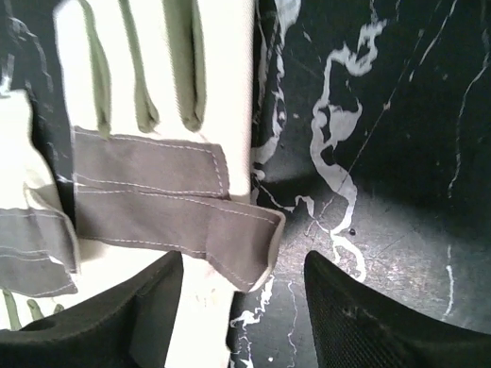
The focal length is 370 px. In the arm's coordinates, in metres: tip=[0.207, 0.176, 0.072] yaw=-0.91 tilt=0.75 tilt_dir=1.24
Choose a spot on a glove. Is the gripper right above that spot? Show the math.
Glove: at (21, 232)
Going straight down, the gripper lands at: (262, 246)
Offset right in the picture ≈ -0.222 m
Offset up in the picture ≈ -0.035 m (as if seen from straight overhead; perspective puts the point's pixel above the landing spot)
Picture right, in the arm's axes = (cos(yaw), sin(yaw)) = (cos(-0.91), sin(-0.91)) = (0.614, -0.790)
Picture up, in the arm's axes = (-sin(yaw), cos(yaw)) = (0.790, 0.614)
Move = offset right · picture right + offset up · picture up = -0.222 · (0.614, -0.790) + (-0.035) · (0.790, 0.614) = (-0.164, 0.154) m
New position = tip + move = (0.207, 0.176) + (-0.164, 0.154) = (0.043, 0.330) m
Distance to move = √((-0.164)² + 0.154²) = 0.225 m
Lined up (within 0.02 m)? 0.225 ≥ 0.02, so no
